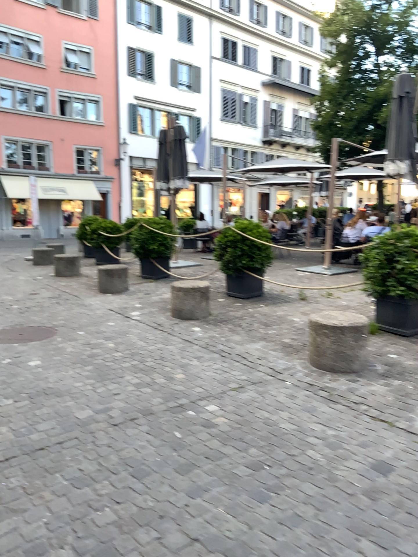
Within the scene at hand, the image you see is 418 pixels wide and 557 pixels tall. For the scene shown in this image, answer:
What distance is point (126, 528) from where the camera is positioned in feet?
6.31

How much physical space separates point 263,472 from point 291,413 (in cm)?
78

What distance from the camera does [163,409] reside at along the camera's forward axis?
310cm

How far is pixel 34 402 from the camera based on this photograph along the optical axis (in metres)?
3.16

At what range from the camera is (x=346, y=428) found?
285 centimetres

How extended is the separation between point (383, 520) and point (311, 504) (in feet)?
0.99

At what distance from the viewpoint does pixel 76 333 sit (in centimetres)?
498

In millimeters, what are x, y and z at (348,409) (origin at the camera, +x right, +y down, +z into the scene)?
(948, 925, 3150)

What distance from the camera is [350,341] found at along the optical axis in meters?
3.84

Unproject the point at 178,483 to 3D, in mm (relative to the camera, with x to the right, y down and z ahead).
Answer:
(-143, 1016, 2246)

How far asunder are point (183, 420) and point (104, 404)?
1.89 feet

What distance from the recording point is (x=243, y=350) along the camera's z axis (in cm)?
451

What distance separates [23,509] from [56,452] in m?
0.47

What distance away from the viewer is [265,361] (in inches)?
164

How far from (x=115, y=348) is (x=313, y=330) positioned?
187 cm

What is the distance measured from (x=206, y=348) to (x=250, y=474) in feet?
7.42

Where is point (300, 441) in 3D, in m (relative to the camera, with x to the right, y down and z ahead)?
(0.53, 0.97, 2.68)

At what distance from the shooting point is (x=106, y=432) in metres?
2.75
